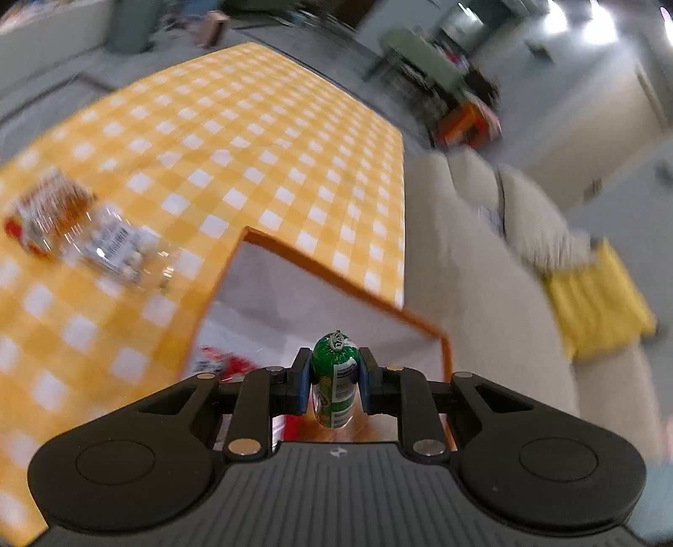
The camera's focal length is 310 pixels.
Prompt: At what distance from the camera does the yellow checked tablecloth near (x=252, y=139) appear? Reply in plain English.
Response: Close to 47.0 cm.

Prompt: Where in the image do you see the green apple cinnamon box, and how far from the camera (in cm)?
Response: I can't tell, because I don't see any green apple cinnamon box.

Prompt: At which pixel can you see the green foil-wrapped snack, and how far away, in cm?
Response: (x=335, y=378), 12.2 cm

